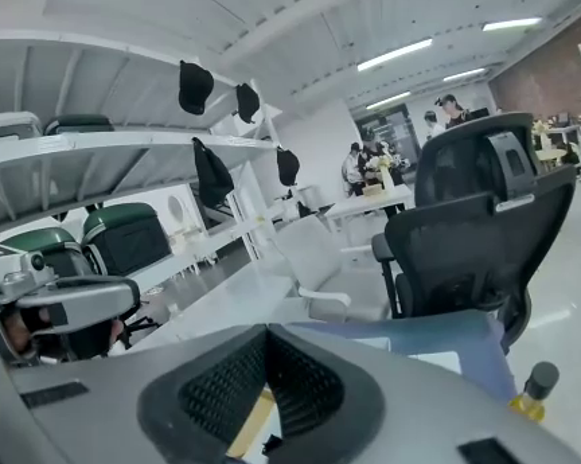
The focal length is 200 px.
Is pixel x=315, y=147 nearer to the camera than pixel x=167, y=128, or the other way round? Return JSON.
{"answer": "pixel x=167, y=128"}
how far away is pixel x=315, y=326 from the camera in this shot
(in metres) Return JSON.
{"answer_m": 0.65}
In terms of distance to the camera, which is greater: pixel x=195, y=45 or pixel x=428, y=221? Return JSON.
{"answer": "pixel x=195, y=45"}
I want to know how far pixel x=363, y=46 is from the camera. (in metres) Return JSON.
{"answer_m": 2.44}
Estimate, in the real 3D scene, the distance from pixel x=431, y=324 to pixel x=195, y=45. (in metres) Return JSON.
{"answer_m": 2.70}
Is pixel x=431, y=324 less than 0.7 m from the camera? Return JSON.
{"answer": true}
